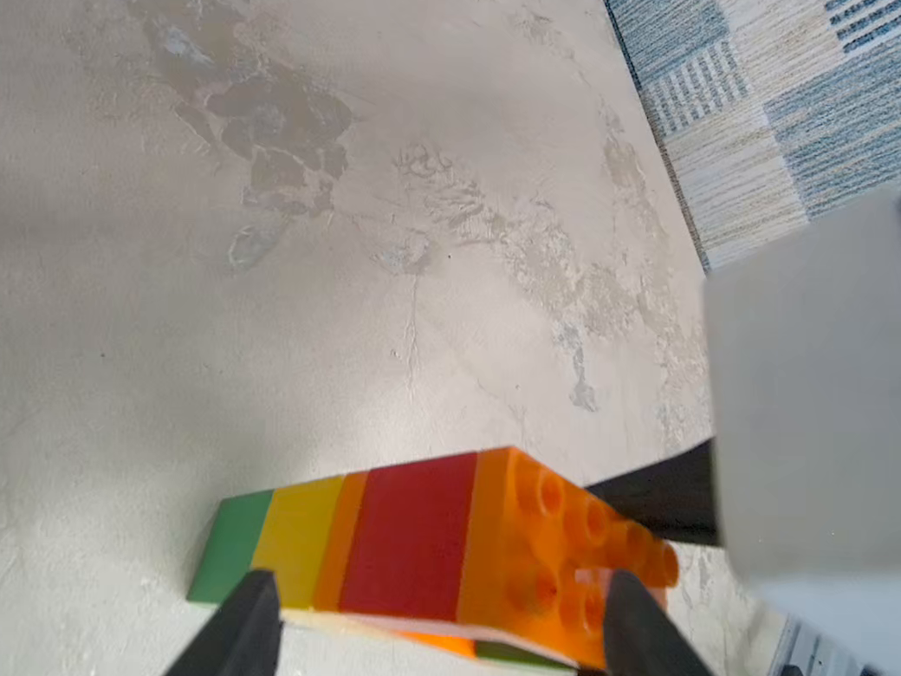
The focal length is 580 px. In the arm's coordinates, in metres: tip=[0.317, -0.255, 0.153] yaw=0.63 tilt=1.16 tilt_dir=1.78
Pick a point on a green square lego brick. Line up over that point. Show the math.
Green square lego brick: pixel (227, 555)
Going straight down, the gripper lands at: (151, 617)
Gap right in the image ≈ 0.011 m
Gap up in the image ≈ 0.015 m
Image right, in the arm's axes = (cos(yaw), sin(yaw)) = (cos(0.63), sin(0.63)) = (0.808, 0.589)
Image up, in the arm's axes = (-sin(yaw), cos(yaw)) = (-0.589, 0.808)
Move = gap right × image right + gap up × image up = 0.011 × (0.808, 0.589) + 0.015 × (-0.589, 0.808) = (0.000, 0.019) m
Target = tip + move = (0.317, -0.255) + (0.000, 0.019) = (0.317, -0.236) m
Distance to move = √(0.000² + 0.019²) = 0.019 m
Lined up before the move (within 0.02 m)? 0.019 < 0.02, so yes
